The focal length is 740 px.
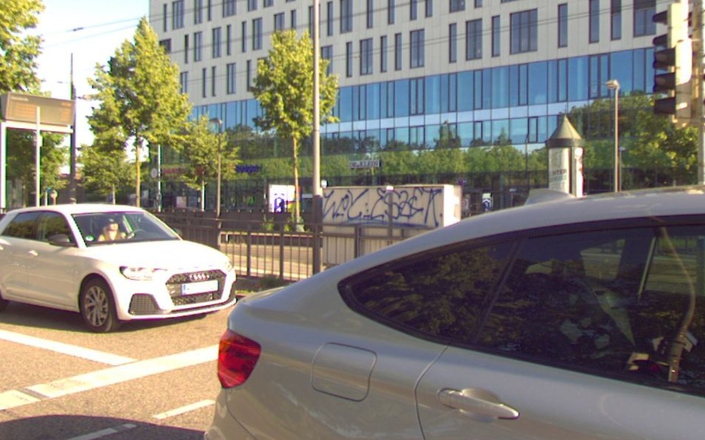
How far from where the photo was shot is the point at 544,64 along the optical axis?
155 ft

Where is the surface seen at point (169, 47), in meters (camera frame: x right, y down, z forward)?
(-17.78, -16.42, 71.84)

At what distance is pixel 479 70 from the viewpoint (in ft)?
165

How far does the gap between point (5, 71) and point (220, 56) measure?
167 feet

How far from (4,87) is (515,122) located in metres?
36.3

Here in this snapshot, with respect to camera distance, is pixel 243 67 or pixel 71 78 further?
pixel 243 67

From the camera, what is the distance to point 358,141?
56986 millimetres

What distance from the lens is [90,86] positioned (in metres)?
33.0

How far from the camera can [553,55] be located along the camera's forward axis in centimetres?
4676

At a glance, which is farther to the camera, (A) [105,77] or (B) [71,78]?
(B) [71,78]

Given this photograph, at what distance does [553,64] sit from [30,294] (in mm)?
42398

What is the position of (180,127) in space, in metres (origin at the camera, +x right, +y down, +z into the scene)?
(-8.02, -4.19, 34.44)

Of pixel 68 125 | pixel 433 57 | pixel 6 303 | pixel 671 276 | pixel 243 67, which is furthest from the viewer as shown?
pixel 243 67

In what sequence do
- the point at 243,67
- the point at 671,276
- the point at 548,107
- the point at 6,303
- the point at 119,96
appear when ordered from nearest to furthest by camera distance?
the point at 671,276, the point at 6,303, the point at 119,96, the point at 548,107, the point at 243,67

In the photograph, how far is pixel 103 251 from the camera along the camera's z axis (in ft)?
28.3

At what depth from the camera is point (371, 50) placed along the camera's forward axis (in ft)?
184

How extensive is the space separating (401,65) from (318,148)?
44.9 meters

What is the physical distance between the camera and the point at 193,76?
228 feet

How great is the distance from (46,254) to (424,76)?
1817 inches

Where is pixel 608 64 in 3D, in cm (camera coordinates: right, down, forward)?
(1552, -923, 4468)

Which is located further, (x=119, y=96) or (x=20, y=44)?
(x=119, y=96)

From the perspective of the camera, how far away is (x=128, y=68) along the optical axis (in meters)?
32.6

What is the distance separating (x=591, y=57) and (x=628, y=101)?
11.9 feet
